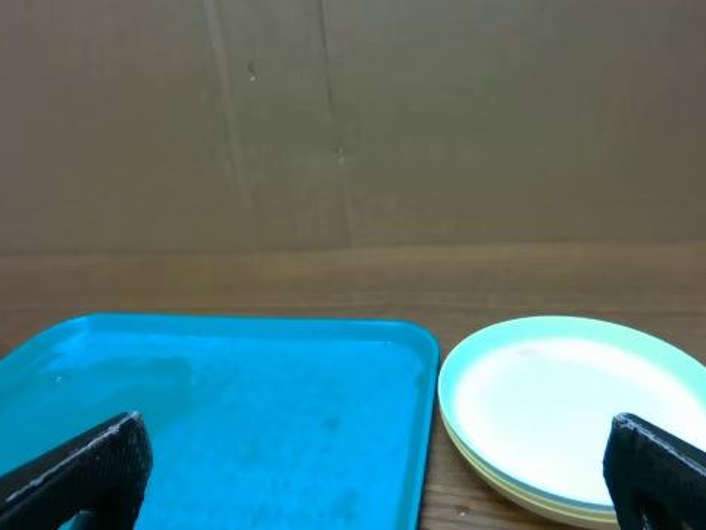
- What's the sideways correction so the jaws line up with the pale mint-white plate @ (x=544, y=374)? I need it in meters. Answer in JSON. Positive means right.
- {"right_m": 0.131}
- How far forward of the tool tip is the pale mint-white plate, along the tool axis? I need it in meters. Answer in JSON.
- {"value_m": 0.232}
